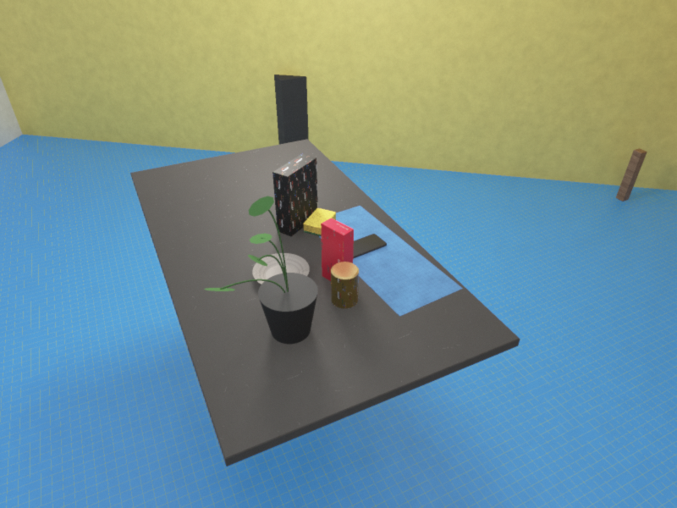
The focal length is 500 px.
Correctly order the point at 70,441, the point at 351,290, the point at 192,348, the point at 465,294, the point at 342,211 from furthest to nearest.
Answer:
the point at 70,441 → the point at 342,211 → the point at 465,294 → the point at 351,290 → the point at 192,348

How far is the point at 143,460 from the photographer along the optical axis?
192.0 centimetres

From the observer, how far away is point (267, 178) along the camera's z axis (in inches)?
77.70

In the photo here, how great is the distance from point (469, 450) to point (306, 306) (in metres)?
1.161

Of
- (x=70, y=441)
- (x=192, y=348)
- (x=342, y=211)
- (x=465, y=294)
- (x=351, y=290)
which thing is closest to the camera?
(x=192, y=348)

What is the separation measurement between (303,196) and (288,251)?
18.8 cm

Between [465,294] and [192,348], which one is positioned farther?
[465,294]

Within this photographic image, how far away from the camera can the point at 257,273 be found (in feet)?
4.817

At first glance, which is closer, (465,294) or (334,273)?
(334,273)

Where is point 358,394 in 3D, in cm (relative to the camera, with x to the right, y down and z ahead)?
(4.5, 31.8, 113.7)

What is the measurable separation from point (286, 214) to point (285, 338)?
0.491m

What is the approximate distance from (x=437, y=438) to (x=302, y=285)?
111.1 cm

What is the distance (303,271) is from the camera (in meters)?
1.479

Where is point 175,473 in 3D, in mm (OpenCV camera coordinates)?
(-607, 818, 1877)

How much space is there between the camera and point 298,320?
1.201 metres

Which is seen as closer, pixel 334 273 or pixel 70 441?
pixel 334 273

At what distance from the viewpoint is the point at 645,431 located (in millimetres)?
2030

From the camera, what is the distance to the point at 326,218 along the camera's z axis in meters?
1.671

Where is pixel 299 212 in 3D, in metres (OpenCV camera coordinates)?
(-0.125, -0.136, 1.641)

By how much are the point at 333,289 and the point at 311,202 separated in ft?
1.452

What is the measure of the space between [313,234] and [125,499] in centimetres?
116.8

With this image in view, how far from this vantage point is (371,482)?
6.079 ft

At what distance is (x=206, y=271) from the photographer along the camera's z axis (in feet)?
4.915
